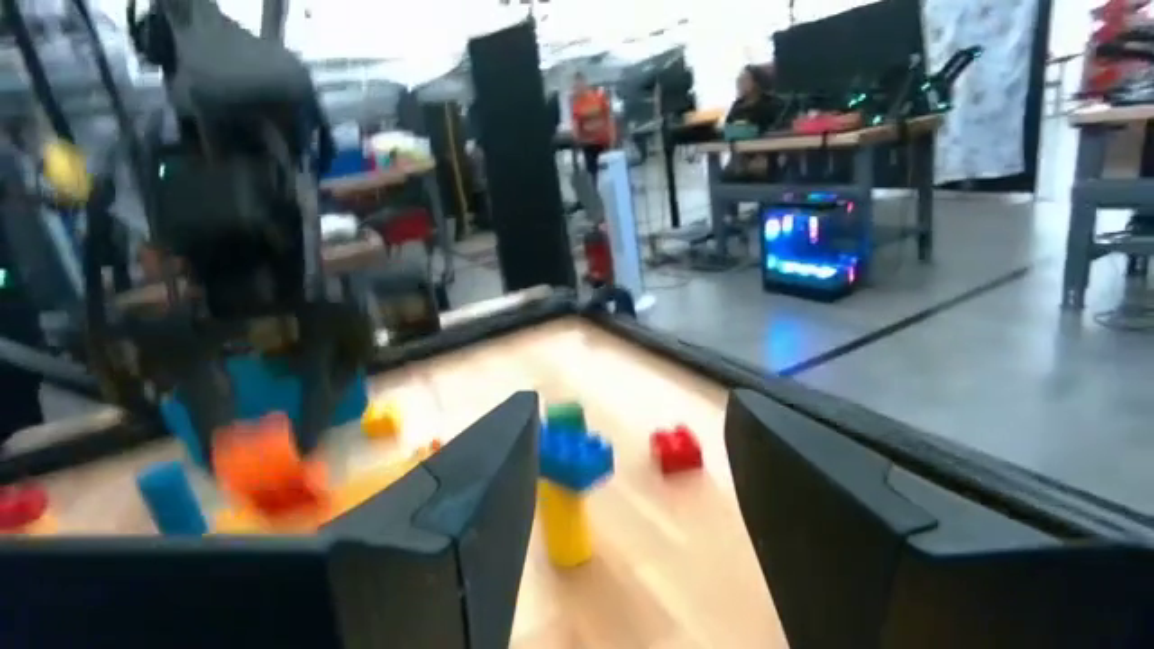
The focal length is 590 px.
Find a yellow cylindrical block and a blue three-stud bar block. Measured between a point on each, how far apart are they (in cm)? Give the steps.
Yellow cylindrical block: pixel (563, 516), depth ~ 35.1 cm
Blue three-stud bar block: pixel (574, 451), depth ~ 32.9 cm
Gap in the image plane ~ 4.4 cm
Depth gap = 35.1 - 32.9 = 2.2 cm
Total distance = sqrt(gap in the image plane**2 + depth gap**2) = sqrt(4.4**2 + 2.2**2) = 4.9 cm
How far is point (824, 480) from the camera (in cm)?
7.2
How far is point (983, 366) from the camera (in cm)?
221.4
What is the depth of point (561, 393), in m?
0.57
